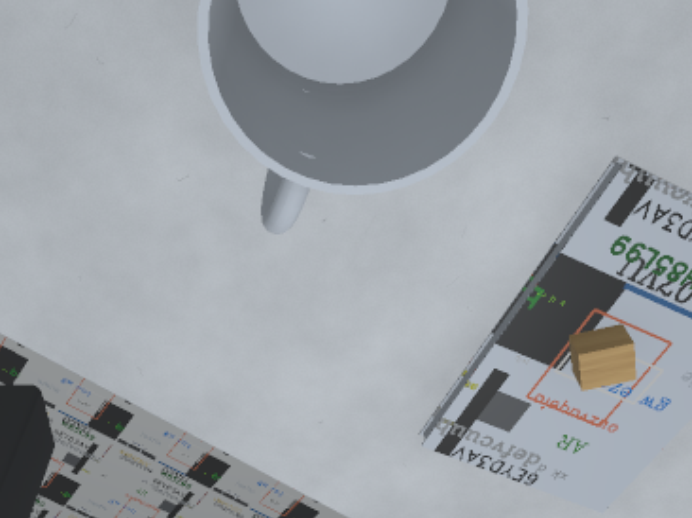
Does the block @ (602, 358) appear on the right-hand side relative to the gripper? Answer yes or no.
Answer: yes
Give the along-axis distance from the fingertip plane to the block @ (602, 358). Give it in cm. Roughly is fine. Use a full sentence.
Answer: To be level with the block @ (602, 358), the gripper must still advance 22 centimetres.
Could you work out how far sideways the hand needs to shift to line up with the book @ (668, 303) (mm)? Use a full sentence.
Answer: To be in line with the book @ (668, 303), the fingertips should slide 165 millimetres to the right.
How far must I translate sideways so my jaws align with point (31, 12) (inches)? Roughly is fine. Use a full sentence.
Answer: For the fingers to line up with point (31, 12), the hand should shift 5 inches to the left.
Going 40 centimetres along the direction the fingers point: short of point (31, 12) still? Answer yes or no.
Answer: no
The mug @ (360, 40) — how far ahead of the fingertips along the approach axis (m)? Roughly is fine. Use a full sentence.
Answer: The axial distance from the jaws to the mug @ (360, 40) is 0.25 metres.
